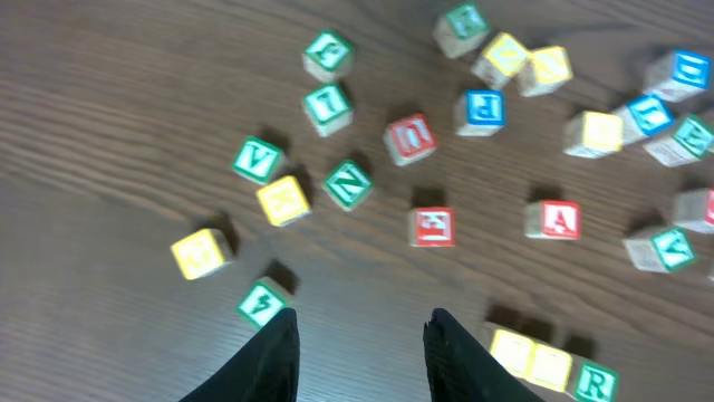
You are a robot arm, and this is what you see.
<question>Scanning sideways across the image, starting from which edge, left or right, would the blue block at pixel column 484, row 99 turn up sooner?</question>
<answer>Right.</answer>
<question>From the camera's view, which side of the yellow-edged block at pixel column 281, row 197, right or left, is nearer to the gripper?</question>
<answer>Right.</answer>
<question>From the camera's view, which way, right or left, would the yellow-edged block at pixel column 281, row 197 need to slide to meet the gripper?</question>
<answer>Right.</answer>
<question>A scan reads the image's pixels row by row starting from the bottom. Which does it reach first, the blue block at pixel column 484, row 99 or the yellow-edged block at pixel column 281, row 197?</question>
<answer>The yellow-edged block.</answer>
